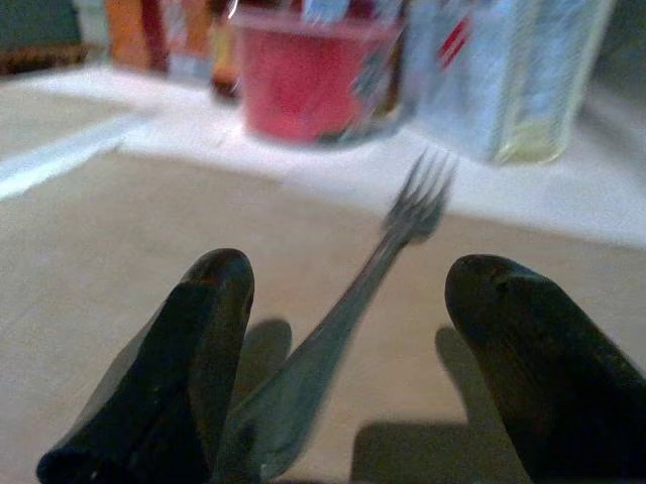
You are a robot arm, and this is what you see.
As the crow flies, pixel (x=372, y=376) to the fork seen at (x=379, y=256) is 68 millimetres.
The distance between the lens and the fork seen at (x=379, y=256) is 183 millimetres.
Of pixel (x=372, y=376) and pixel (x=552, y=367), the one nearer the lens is pixel (x=552, y=367).
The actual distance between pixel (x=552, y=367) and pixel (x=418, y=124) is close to 343 millimetres.
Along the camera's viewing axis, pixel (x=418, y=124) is 379 millimetres out.
